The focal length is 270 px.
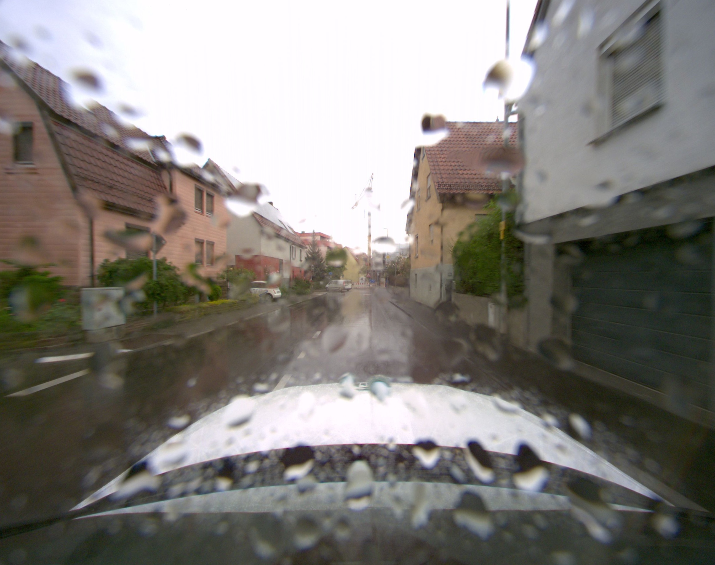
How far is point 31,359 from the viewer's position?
5.28 meters

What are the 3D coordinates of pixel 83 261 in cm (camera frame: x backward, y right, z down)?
(-854, -890, -61)

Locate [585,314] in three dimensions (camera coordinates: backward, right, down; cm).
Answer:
(-457, 381, 56)

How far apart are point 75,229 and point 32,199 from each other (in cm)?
163

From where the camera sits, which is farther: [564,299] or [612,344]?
[564,299]

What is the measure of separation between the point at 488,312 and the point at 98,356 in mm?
8880

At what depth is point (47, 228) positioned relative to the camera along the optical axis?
8431 mm

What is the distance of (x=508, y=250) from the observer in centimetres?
601

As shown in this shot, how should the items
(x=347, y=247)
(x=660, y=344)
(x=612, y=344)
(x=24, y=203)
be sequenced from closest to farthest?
(x=660, y=344), (x=612, y=344), (x=24, y=203), (x=347, y=247)

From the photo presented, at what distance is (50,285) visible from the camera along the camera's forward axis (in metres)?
7.00

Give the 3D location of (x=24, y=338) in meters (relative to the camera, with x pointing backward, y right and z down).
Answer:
(-5.59, -7.06, 1.19)

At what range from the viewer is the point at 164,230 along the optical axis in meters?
11.9

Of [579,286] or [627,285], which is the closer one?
[627,285]

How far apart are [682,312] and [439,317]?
23.6 feet

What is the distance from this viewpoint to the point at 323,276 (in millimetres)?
55200

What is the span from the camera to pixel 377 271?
50438mm

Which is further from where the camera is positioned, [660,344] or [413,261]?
[413,261]

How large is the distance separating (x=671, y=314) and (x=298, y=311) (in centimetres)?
3091

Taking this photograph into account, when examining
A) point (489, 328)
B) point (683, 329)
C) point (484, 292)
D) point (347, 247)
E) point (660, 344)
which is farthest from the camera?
point (347, 247)

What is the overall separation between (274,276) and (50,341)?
20.6m

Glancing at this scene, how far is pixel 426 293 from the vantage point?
1474 cm

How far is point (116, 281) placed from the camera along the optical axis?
822 centimetres

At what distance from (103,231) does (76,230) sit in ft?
2.37
